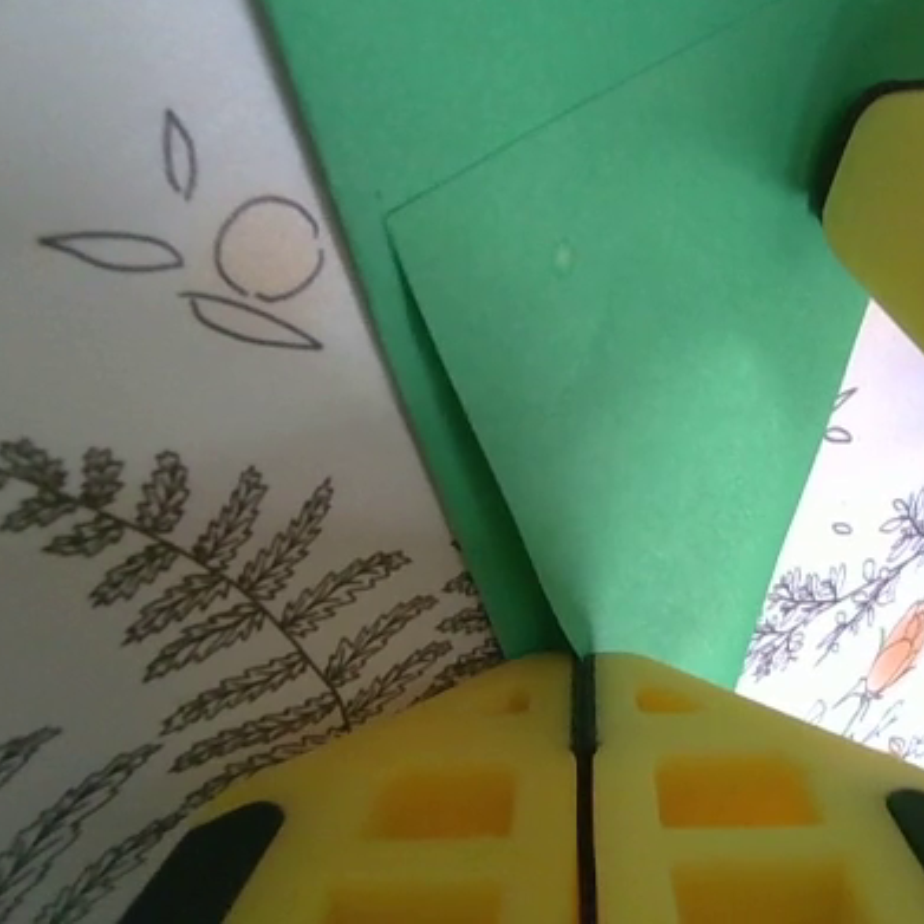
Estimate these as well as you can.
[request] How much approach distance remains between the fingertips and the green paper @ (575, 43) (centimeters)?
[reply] In the gripper's forward direction, the gap from the tips to the green paper @ (575, 43) measures 0.5 centimetres.
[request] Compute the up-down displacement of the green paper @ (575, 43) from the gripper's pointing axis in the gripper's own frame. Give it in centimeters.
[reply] Aligning the fingers with the green paper @ (575, 43), as seen in the wrist camera, takes a vertical move of 6.3 centimetres up.
